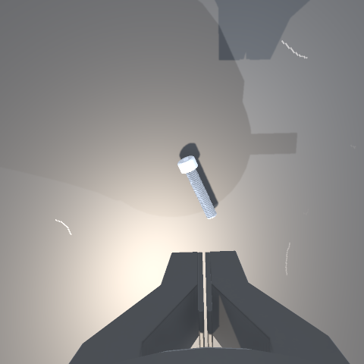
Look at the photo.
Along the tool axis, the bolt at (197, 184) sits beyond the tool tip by 7.3 centimeters.
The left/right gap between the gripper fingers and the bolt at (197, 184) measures 0.2 centimeters left.
